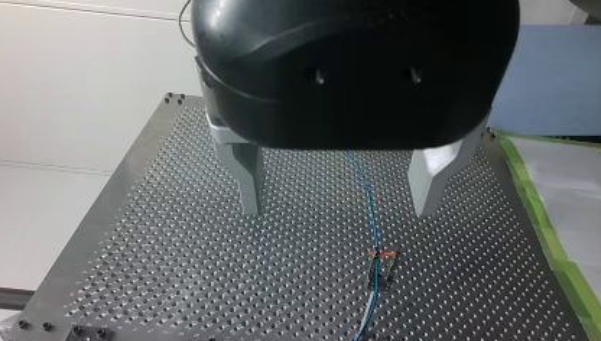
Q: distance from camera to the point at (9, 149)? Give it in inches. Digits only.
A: 72.6
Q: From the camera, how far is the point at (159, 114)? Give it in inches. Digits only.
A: 40.2
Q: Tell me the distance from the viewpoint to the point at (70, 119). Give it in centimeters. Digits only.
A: 174.0
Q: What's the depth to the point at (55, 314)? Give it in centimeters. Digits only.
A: 58.1
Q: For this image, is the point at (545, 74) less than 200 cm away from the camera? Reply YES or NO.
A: YES.
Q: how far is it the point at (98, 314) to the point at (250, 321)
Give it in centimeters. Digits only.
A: 20.2
